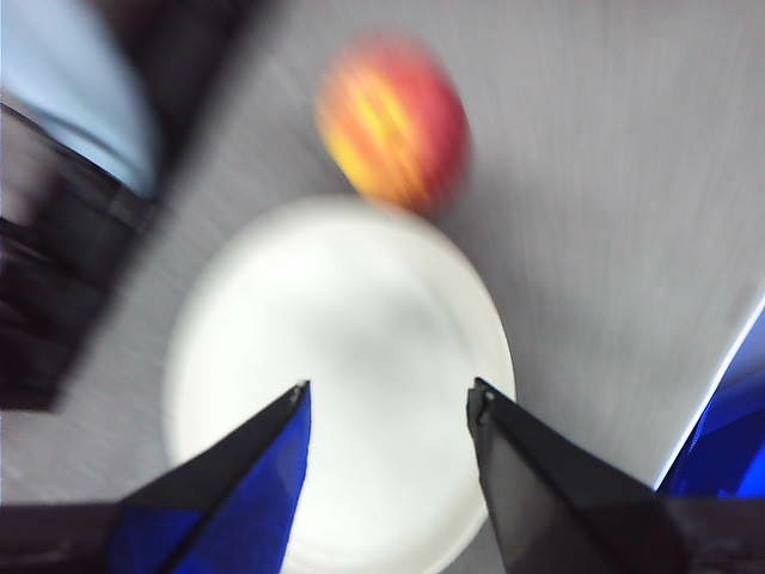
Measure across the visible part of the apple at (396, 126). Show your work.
Actual size ≈ 6.8 cm
Edge pixels: (340, 166), (453, 86)
Size in pixels = √((453 − 340)² + (166 − 86)²) = 138 px
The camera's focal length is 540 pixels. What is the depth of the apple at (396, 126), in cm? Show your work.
Distance = focal length × actual size / size in pixels = 540 × 6.8 / 138 = 26.6 cm
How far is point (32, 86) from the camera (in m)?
0.385
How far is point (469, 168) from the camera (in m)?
0.312
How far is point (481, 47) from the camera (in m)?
0.322
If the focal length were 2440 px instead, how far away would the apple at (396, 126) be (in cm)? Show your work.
Distance = focal length × actual size / size in pixels = 2440 × 6.8 / 138 = 120.2 cm
